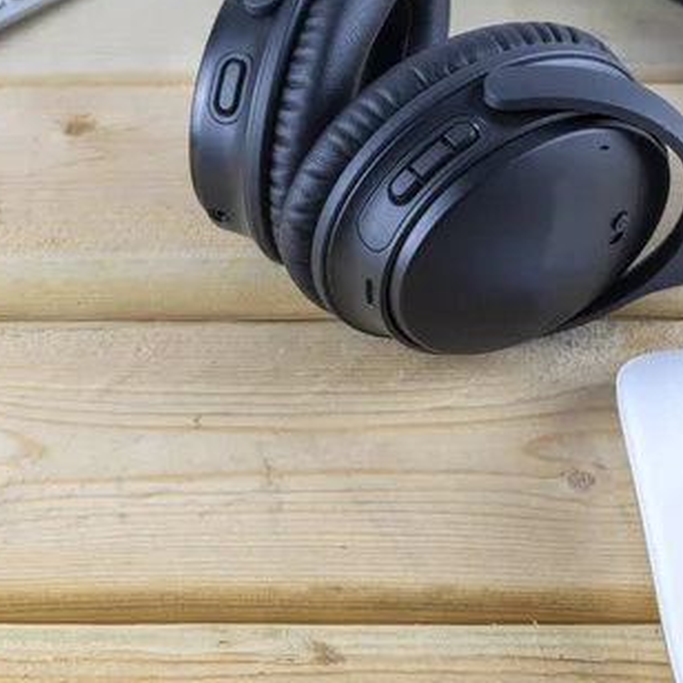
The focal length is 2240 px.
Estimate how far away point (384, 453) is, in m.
0.565
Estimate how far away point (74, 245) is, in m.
0.612
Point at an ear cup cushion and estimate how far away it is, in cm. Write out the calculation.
Position in the image: (380, 111)
Edge pixels: (278, 222), (544, 23)
Size in pixels = sqrt((544 - 278)**2 + (222 - 23)**2) = 332 px
Actual size ~ 8.0 cm
Distance from the camera = focal length * actual size / size in pixels = 2240 * 8.0 / 332 = 54.0 cm
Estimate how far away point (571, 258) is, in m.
0.548
